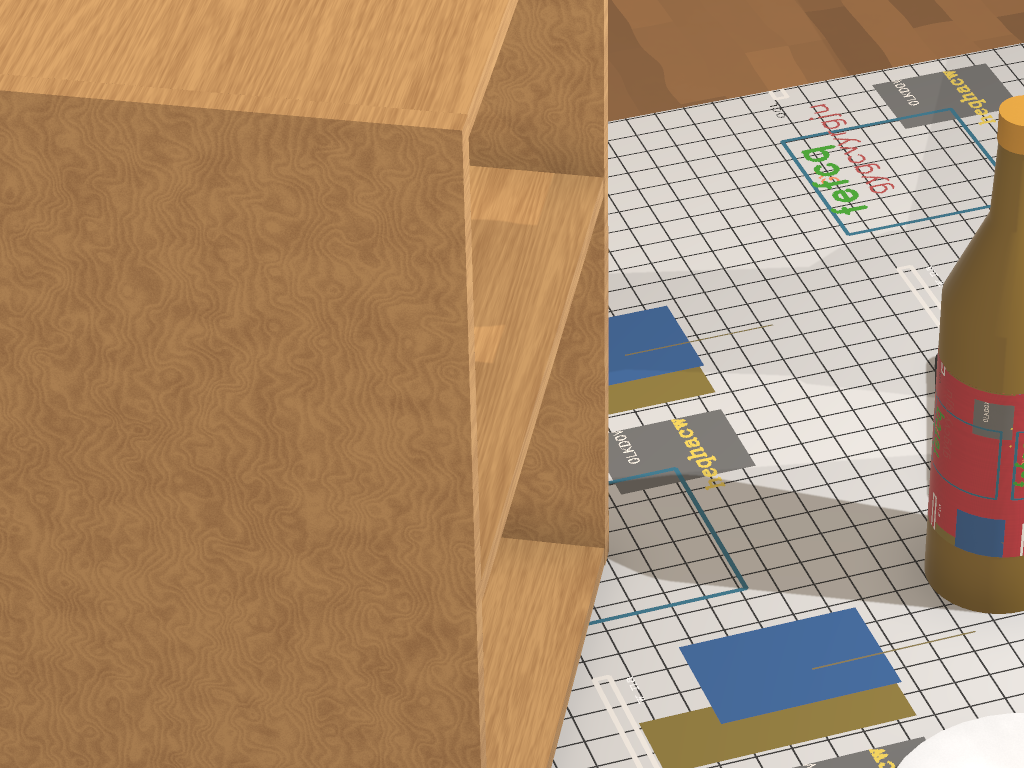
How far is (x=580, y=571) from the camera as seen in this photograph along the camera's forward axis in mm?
2036

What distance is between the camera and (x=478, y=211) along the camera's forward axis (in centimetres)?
188.2

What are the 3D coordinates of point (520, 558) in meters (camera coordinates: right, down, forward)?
(0.005, 0.097, 2.046)

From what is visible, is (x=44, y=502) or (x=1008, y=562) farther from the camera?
(x=1008, y=562)

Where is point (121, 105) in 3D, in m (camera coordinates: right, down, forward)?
(-0.160, -0.114, 1.510)

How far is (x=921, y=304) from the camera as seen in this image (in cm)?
225.6

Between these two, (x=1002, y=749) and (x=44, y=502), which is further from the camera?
(x=1002, y=749)

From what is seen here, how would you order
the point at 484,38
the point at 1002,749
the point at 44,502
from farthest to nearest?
the point at 1002,749, the point at 44,502, the point at 484,38

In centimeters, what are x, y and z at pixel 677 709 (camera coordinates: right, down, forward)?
(8.8, 17.3, 196.1)

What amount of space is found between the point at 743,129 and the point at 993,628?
519 mm

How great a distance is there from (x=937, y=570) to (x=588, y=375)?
225mm

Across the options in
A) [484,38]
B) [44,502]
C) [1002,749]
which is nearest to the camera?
[484,38]

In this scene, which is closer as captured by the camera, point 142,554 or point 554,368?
point 142,554

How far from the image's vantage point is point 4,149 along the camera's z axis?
1.53 metres

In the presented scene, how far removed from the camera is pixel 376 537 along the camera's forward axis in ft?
5.32

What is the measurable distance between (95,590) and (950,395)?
1.688ft

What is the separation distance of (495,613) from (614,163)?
471 millimetres

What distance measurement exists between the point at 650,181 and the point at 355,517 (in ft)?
2.60

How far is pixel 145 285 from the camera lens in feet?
5.13

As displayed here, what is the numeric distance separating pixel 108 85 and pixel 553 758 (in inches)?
21.83

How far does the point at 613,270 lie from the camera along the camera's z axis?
2290mm

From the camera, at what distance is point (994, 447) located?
1.95m

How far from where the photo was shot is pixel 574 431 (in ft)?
6.58
